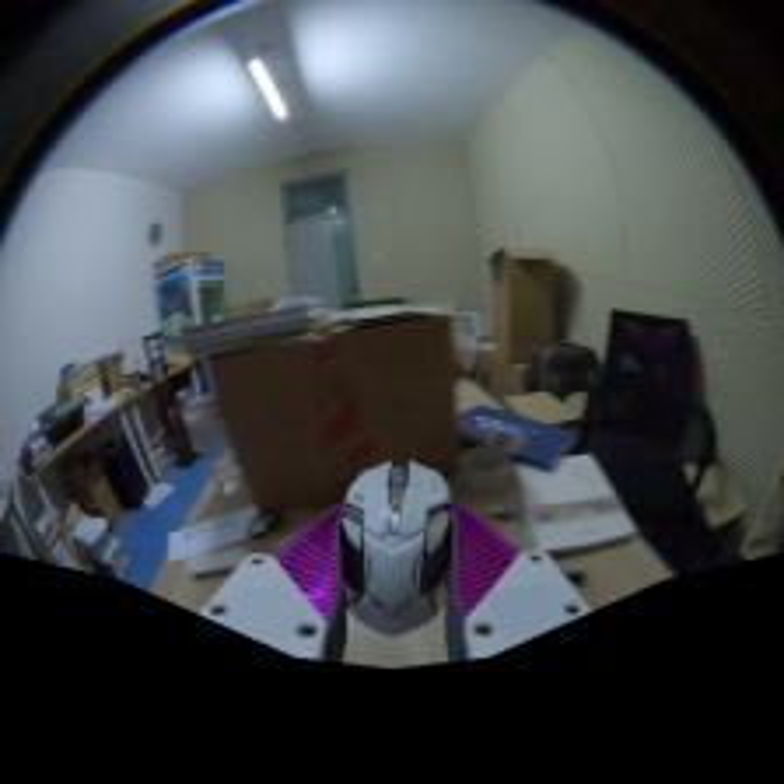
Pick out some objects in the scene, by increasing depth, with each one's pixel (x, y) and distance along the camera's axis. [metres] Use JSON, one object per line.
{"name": "open white book", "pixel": [575, 505], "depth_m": 0.415}
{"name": "stack of papers", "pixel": [285, 323], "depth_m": 0.482}
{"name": "brown cardboard box", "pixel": [302, 421], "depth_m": 0.483}
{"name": "blue book", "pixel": [540, 446], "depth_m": 0.590}
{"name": "brown cardboard box", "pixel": [467, 393], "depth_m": 0.997}
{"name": "brown cardboard box", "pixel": [540, 407], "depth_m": 1.474}
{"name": "black bag", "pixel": [561, 369], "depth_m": 1.606}
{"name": "brown cardboard box", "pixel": [523, 285], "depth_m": 1.887}
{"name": "brown cardboard box", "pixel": [495, 376], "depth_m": 2.369}
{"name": "brown cardboard box", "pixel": [467, 362], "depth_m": 2.753}

